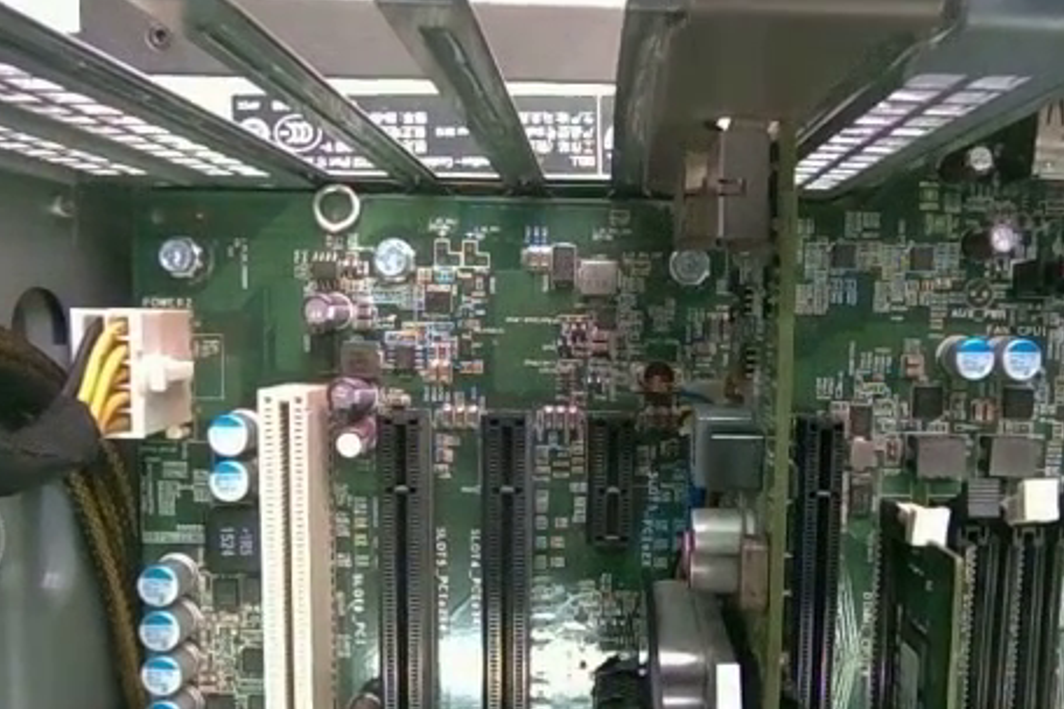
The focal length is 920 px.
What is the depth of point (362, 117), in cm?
12.0
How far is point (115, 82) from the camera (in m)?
0.10
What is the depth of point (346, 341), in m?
0.18
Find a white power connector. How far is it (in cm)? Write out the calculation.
Location: (159, 332)
Endpoints: (131, 309), (131, 437)
Span in the image = 437 - 309 = 128 px
Actual span: about 2.2 cm
Depth = focal length * actual span / span in the image = 920 * 2.2 / 128 = 15.8 cm
